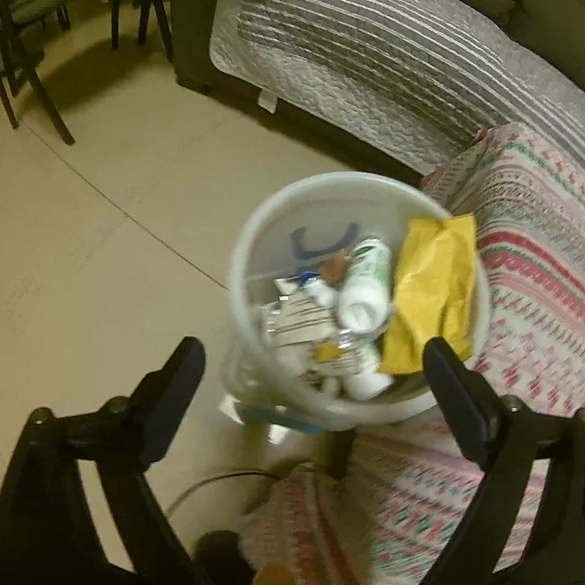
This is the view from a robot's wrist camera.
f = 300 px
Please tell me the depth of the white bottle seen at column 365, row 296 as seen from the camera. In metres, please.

Around 0.203 m

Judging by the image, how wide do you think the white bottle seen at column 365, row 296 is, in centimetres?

Around 3.3 cm

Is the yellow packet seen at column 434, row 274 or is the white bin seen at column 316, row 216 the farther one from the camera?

The white bin

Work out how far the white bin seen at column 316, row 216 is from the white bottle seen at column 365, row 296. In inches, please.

Around 3.7 in

